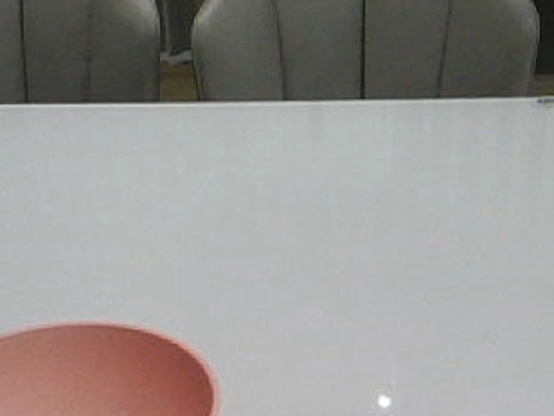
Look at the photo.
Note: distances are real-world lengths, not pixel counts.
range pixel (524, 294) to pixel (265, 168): 27.4 cm
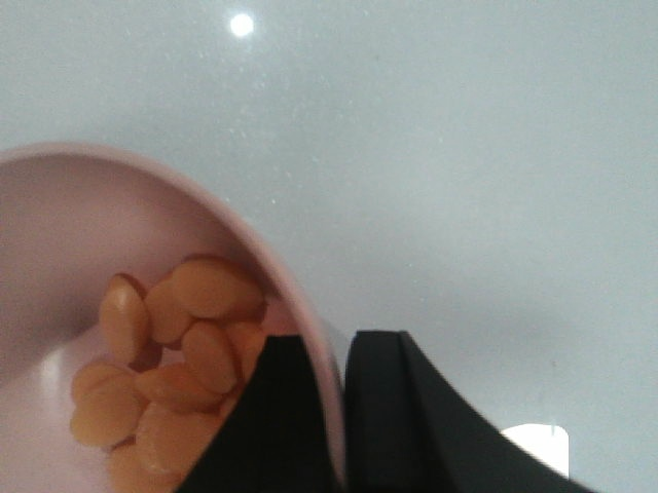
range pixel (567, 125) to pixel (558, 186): 2.0 cm
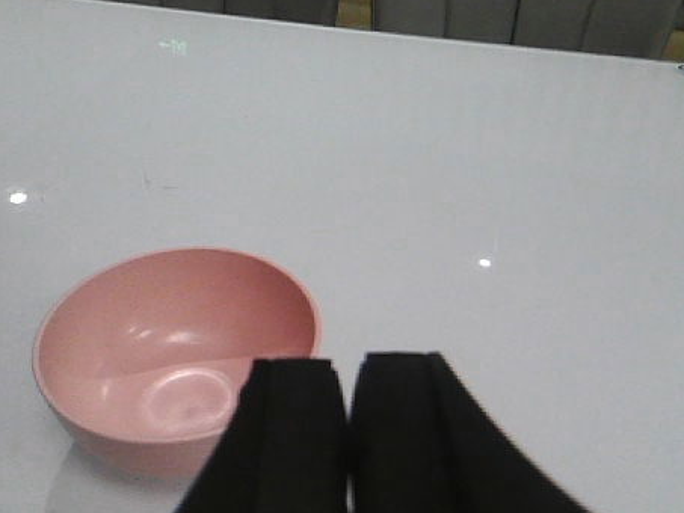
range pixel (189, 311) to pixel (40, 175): 24.7 cm
